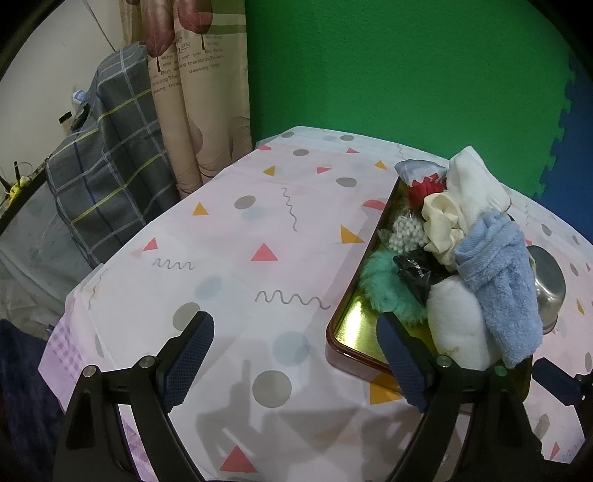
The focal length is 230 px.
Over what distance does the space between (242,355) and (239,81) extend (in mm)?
560

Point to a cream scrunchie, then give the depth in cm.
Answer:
[443, 223], 14.7 cm

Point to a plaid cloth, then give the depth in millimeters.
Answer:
(108, 185), 442 millimeters

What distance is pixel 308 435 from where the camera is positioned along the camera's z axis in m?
0.128

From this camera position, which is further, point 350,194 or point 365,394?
point 350,194

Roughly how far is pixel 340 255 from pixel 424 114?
375 mm

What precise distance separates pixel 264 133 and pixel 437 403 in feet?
2.300

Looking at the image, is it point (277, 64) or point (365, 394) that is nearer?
point (365, 394)

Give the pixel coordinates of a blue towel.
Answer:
[500, 274]

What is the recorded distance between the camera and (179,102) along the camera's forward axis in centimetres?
33.9

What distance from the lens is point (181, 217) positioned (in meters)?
0.307

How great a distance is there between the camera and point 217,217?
29.7 centimetres

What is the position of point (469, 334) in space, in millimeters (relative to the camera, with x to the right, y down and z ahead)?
(129, 61, 124)

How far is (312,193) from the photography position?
31.5 centimetres

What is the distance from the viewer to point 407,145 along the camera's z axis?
0.418 metres

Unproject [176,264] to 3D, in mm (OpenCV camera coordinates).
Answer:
(-142, 15, 247)

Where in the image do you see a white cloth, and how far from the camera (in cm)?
[456, 319], 13.1 cm

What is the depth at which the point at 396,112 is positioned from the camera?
38.4 centimetres

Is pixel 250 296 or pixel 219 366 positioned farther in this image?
pixel 250 296

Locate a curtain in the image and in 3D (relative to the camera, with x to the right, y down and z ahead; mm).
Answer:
(200, 93), at (-179, -300, 331)

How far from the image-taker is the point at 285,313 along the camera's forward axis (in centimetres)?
19.9

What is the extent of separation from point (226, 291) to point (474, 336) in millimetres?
224

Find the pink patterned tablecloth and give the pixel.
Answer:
(241, 230)
